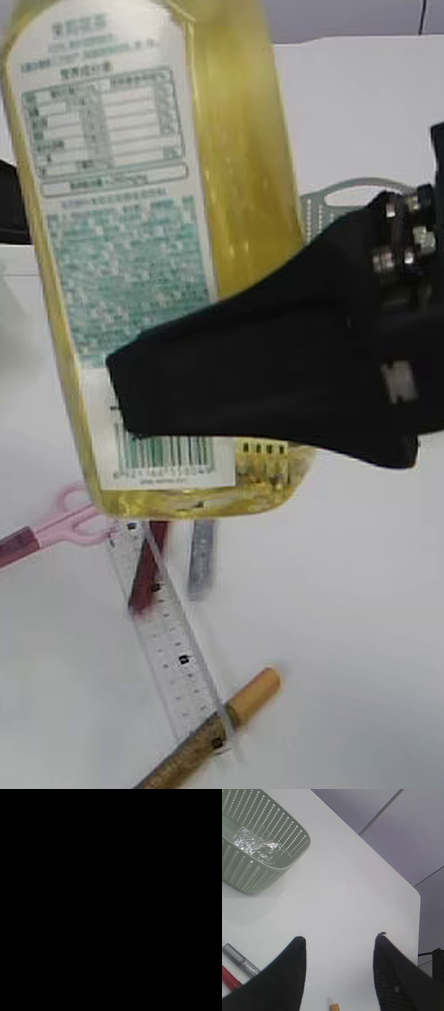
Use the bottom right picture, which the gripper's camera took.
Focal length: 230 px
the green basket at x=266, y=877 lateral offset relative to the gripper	0.106 metres to the left
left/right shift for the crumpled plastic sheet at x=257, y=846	0.149 metres to the left
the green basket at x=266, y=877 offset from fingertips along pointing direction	0.221 metres
